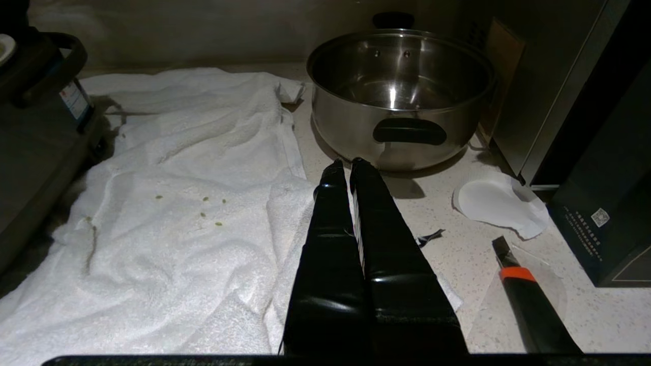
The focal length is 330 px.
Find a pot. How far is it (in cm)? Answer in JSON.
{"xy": [403, 80], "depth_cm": 56.1}
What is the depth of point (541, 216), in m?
0.413
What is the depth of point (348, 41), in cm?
53.2
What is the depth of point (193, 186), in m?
0.440
